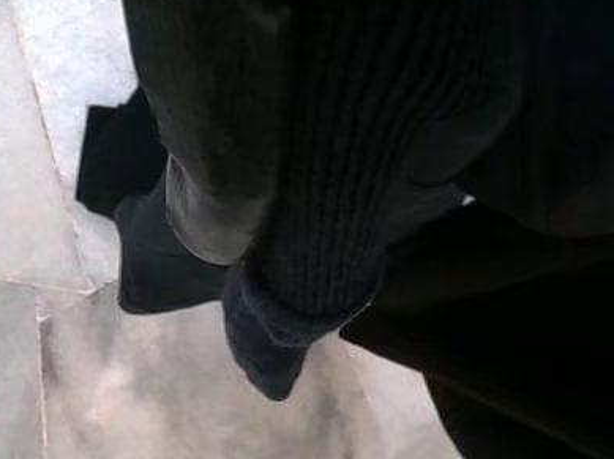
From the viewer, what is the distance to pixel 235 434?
0.617 metres

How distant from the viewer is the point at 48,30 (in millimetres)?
576

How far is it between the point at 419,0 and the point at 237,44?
0.023m

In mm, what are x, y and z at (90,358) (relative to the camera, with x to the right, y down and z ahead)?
(-211, 126, 595)

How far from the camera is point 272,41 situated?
84 millimetres

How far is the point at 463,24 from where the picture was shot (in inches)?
3.20

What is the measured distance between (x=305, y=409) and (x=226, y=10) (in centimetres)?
58.2

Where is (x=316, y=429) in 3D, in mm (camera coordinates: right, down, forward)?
(10, 203, 625)

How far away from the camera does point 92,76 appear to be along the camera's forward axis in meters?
0.580

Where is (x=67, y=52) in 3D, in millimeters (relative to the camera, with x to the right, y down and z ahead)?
(-218, -160, 577)

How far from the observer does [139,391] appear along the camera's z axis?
0.602 metres

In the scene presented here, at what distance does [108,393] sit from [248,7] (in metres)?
0.582

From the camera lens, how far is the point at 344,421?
62.9 cm

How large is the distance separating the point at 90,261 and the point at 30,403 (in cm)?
15.5

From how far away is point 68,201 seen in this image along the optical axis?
58.2 centimetres

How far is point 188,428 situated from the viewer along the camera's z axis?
2.002 ft

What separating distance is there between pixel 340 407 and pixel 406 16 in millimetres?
587

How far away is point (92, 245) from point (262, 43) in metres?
0.541
